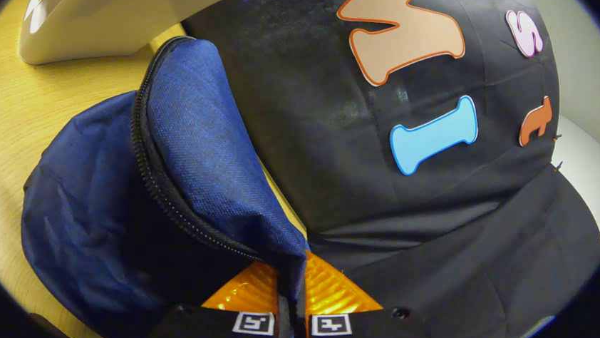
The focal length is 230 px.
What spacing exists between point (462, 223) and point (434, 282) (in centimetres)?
29.2

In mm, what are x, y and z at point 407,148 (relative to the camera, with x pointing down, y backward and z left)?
(-58, -566, -292)

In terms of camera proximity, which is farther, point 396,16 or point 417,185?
point 417,185

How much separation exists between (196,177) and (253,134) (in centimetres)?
50.1

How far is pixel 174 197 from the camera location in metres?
0.093

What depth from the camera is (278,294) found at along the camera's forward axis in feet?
0.304

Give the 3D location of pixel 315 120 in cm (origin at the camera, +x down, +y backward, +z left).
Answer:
(-13.3, -54.5, -3.8)

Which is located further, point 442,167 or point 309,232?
point 309,232

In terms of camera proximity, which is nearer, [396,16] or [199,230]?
[199,230]

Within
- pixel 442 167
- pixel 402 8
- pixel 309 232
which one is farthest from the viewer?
pixel 309 232

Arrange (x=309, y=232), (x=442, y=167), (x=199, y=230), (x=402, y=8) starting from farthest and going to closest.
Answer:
(x=309, y=232) > (x=442, y=167) > (x=402, y=8) > (x=199, y=230)

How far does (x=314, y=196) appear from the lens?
66.7cm

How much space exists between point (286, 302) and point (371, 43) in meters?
0.545

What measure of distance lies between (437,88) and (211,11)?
24.40 inches

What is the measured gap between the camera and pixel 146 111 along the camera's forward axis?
3.79 inches

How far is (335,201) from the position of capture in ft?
2.203

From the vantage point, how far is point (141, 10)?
130 mm

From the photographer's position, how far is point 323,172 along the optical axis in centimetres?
61.9

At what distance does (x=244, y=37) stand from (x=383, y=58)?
336 mm

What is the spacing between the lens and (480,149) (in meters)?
0.574

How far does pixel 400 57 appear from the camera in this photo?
17.29 inches

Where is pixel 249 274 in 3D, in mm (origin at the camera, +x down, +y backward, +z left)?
(63, -106, 26)

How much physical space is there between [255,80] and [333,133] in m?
0.242
